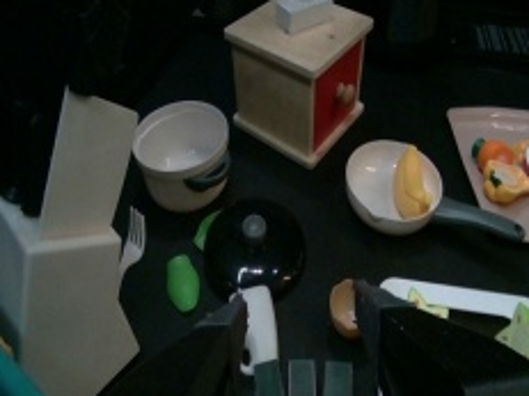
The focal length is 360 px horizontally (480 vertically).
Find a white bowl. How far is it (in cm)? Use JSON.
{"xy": [184, 147], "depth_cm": 46.5}
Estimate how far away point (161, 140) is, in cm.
44.8
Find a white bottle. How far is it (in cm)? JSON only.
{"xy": [259, 319], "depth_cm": 31.5}
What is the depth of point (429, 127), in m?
0.529
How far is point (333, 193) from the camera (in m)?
0.446
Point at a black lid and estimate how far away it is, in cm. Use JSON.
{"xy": [257, 246], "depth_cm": 36.0}
